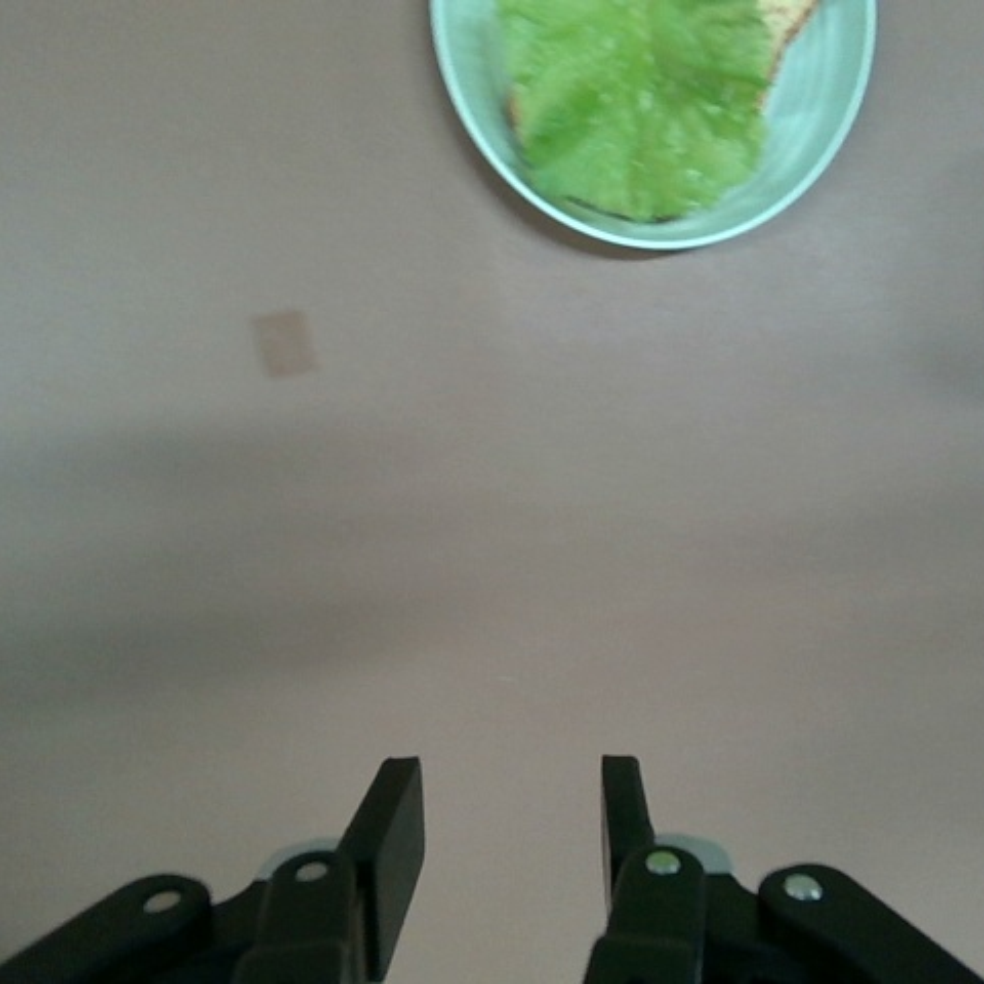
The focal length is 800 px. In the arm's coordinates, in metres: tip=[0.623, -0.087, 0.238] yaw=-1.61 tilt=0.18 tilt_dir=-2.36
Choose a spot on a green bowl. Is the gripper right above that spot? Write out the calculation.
Green bowl: at (816, 93)
Spot straight below the gripper: (475, 522)
Offset right in the image ≈ 0.169 m
Offset up in the image ≈ 0.202 m
Image right, in the arm's axes = (cos(yaw), sin(yaw)) = (cos(-1.61), sin(-1.61)) = (-0.039, -0.999)
Image up, in the arm's axes = (-sin(yaw), cos(yaw)) = (0.999, -0.039)
Move = offset right · image right + offset up · image up = 0.169 · (-0.039, -0.999) + 0.202 · (0.999, -0.039) = (0.195, -0.177) m
Goal = tip + move = (0.623, -0.087) + (0.195, -0.177) = (0.818, -0.264) m
Length of the move = √(0.195² + (-0.177)²) = 0.263 m
Lined up (within 0.02 m)? 0.263 ≥ 0.02, so no
